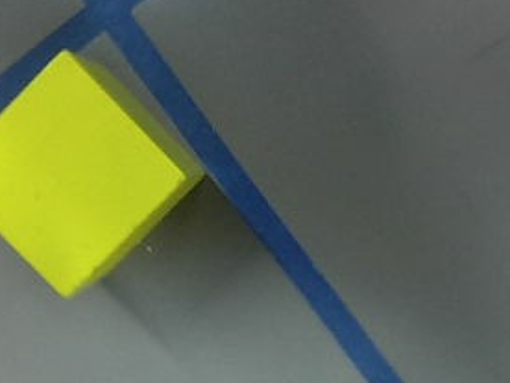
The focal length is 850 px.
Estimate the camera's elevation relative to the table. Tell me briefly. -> The lens's height over the table is 28.9 cm.
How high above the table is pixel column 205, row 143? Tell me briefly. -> Pixel column 205, row 143 is 0.0 cm above the table.
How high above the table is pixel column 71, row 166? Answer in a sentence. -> Measured up from the table, pixel column 71, row 166 is at 6.0 cm.
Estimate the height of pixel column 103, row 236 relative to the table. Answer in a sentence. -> Measured up from the table, pixel column 103, row 236 is at 6.0 cm.
